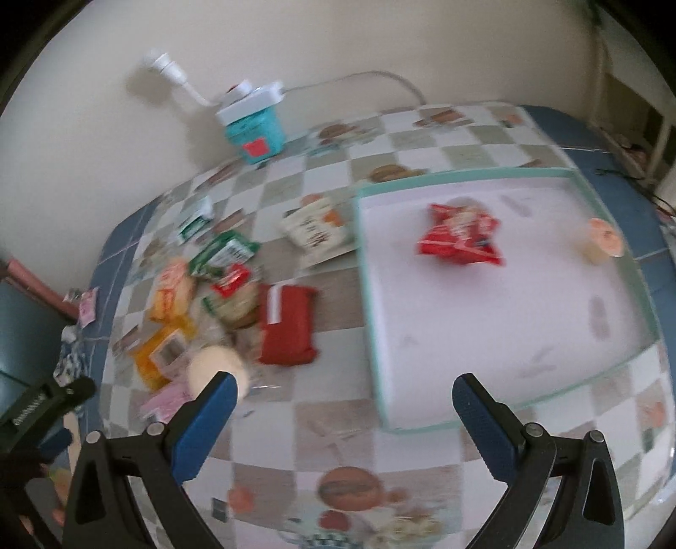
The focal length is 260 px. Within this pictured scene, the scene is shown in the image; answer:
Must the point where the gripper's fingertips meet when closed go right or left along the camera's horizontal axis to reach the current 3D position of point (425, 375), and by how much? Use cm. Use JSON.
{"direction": "right", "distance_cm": 6.3}

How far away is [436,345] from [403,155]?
0.863 ft

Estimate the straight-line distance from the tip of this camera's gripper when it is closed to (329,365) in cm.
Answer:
9.0

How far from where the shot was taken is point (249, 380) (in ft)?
0.74

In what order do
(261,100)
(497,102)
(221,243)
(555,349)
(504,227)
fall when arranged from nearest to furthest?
(555,349) → (504,227) → (221,243) → (261,100) → (497,102)

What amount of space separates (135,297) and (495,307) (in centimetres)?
50.6

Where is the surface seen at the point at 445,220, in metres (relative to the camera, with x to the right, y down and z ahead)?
(0.088, -0.067, 0.203)

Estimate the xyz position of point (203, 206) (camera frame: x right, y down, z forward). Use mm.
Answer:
(-220, -145, 350)

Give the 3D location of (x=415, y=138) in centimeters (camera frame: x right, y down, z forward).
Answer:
(11.0, -24.0, 32.7)

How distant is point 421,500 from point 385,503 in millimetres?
28

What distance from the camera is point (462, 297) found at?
20.8 cm

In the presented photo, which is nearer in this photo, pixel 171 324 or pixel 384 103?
pixel 171 324

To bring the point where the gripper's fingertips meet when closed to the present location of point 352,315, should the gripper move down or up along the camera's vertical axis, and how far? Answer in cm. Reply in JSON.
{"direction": "up", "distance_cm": 2.1}

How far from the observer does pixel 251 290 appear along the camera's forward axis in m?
0.25

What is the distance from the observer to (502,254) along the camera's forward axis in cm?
21.4

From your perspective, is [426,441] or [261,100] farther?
[261,100]

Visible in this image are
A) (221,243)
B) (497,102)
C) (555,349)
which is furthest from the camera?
(497,102)

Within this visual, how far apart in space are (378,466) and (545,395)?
145mm

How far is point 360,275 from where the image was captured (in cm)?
24.6

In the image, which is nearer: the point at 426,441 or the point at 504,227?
the point at 426,441

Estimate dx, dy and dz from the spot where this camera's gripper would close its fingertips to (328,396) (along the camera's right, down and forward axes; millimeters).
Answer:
(-13, 45, 75)

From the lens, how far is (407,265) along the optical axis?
235 mm

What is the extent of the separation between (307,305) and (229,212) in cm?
23.8

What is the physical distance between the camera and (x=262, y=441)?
0.647 ft

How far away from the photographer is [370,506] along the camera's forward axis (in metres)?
0.15

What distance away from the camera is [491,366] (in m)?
0.18

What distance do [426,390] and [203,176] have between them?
55.1cm
